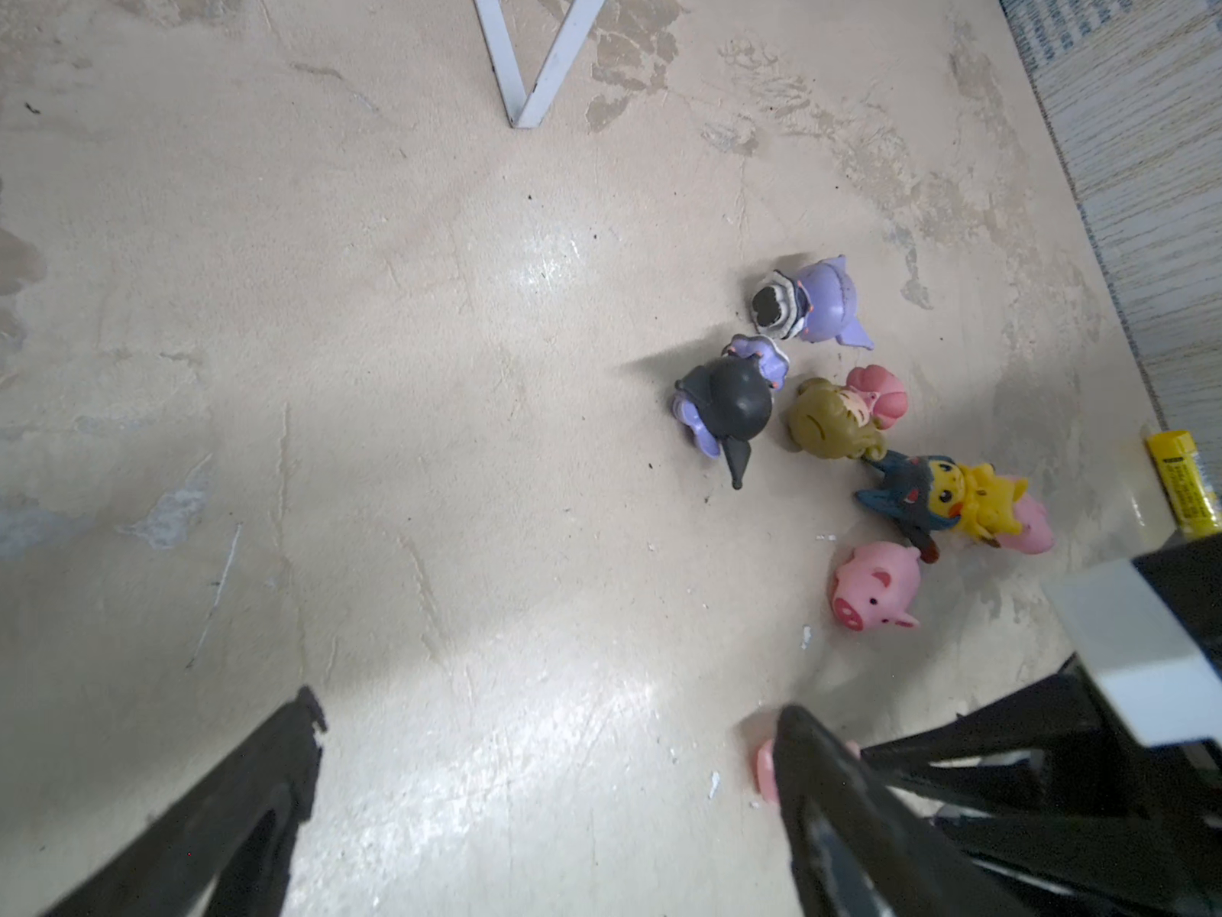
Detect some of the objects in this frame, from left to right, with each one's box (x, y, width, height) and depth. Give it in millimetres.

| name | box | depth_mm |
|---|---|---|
| black purple toy figurine | [672, 335, 117, 154] | 219 |
| purple toy figurine | [751, 255, 123, 94] | 258 |
| brown toy figurine | [787, 378, 100, 83] | 242 |
| pink pig toy | [831, 542, 90, 89] | 245 |
| pink pig toy | [846, 365, 63, 65] | 257 |
| yellow pikachu figurine | [959, 463, 69, 83] | 261 |

